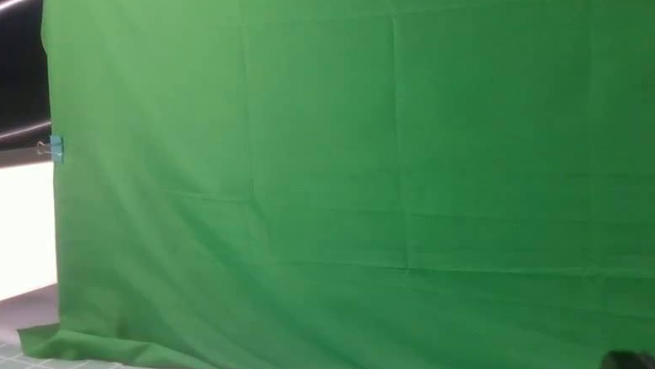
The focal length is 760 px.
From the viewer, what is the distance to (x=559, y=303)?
70.1 cm

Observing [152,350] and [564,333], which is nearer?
[564,333]

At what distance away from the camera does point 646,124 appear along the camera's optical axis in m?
0.636

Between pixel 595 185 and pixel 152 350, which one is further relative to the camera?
pixel 152 350

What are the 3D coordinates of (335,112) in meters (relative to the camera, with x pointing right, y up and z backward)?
(0.008, 0.074, -0.799)

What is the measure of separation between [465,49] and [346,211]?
21.2 cm

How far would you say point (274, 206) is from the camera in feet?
2.814

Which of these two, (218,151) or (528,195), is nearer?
(528,195)

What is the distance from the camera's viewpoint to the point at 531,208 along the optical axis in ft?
2.304

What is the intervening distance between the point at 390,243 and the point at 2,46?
68.8 centimetres

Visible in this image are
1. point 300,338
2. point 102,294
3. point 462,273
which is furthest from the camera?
point 102,294

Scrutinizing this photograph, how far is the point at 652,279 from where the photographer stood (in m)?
0.652

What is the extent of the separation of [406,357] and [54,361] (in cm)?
46.4

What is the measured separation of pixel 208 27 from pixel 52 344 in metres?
0.447

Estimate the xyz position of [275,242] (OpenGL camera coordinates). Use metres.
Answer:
(-0.057, -0.064, -0.863)

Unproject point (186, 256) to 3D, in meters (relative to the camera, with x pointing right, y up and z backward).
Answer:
(-0.165, -0.086, -0.936)

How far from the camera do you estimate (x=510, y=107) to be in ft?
2.288

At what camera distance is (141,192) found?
963 millimetres

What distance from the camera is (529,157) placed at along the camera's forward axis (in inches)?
27.40

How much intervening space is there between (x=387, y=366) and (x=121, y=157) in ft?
1.367

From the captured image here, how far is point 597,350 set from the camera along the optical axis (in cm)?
68.8

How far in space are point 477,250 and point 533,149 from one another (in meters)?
0.116

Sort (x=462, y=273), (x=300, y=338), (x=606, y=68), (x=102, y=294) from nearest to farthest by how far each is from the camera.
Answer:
(x=606, y=68)
(x=462, y=273)
(x=300, y=338)
(x=102, y=294)
